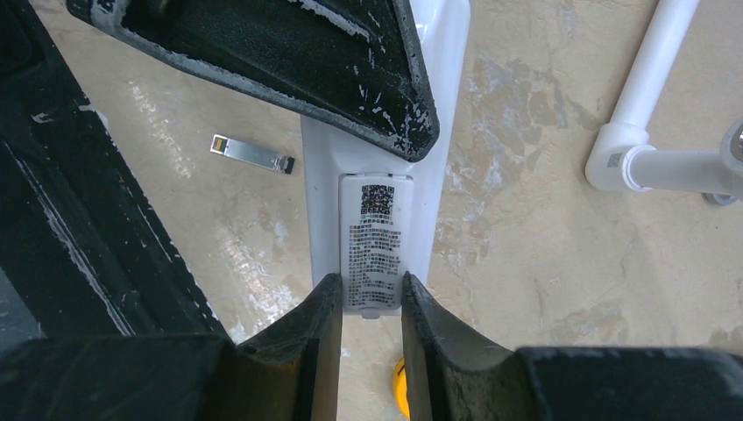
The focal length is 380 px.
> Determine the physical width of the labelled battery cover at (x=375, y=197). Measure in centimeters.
2.3
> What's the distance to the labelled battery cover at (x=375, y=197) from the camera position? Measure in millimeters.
125
